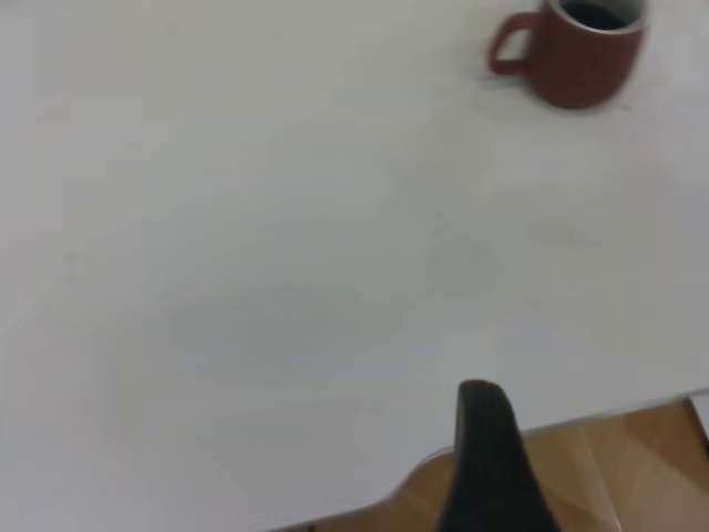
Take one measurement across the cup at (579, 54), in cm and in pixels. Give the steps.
Physical size ≈ 11.3 cm
Edges: (489, 54), (636, 54)
Size in the image = 636 − 489 = 147 px
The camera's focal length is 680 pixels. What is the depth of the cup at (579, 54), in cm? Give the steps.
Depth = focal length × physical size / size in the image = 680 × 11.3 / 147 = 52.3 cm
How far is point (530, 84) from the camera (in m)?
0.590
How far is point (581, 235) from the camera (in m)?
0.527
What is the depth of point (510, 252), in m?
0.521
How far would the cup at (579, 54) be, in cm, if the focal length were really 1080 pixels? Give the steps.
Depth = focal length × physical size / size in the image = 1080 × 11.3 / 147 = 83.0 cm
